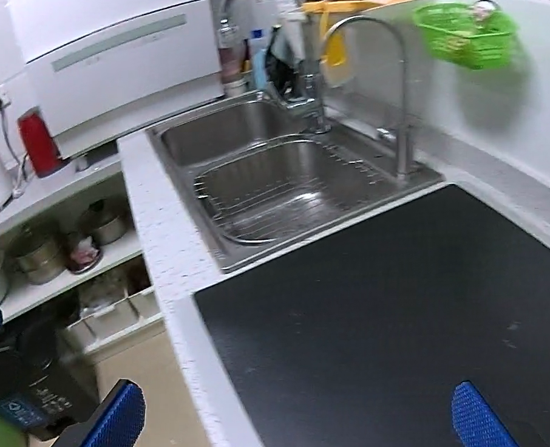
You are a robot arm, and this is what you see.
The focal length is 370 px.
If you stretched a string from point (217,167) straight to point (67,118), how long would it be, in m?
0.549 m

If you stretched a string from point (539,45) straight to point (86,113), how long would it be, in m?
1.076 m

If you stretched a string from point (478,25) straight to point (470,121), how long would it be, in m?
0.175 m

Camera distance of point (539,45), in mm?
370 mm

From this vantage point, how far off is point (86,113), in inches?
37.9 in

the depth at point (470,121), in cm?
55.4 cm

